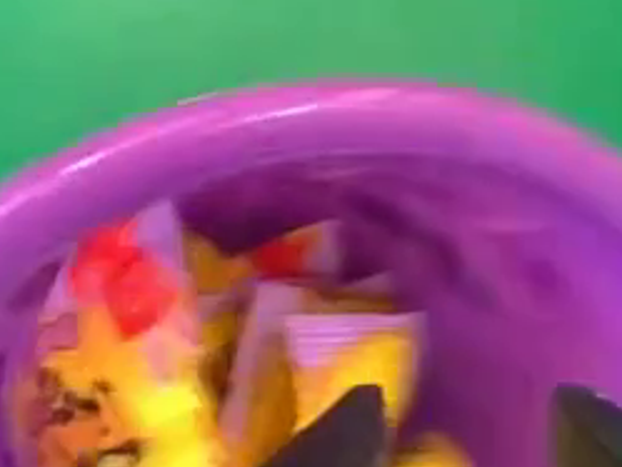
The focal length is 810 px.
Operator: Find the depth of the spot at (83, 61).
Robot: 222 millimetres
Operator: Let me know the depth of the spot at (463, 373).
Robot: 201 millimetres
Operator: I want to know how far the spot at (335, 268) is from the spot at (86, 278).
Robot: 64 millimetres
Operator: How far does the spot at (208, 360) sit from the spot at (271, 308)?
Robot: 19 millimetres
Operator: How far is the spot at (335, 268) from where the picture was taken?
Robot: 207 millimetres
